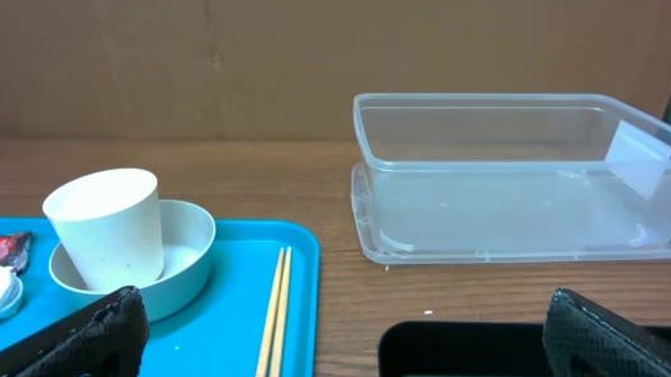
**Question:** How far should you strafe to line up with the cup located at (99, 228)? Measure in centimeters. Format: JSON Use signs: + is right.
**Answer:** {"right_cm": -17.1}

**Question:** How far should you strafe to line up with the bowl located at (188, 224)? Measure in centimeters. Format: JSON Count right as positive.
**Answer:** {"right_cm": -14.3}

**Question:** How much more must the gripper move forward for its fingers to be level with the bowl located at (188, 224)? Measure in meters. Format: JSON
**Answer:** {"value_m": 0.247}

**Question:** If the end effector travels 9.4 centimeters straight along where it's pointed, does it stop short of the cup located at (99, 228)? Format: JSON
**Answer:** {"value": true}

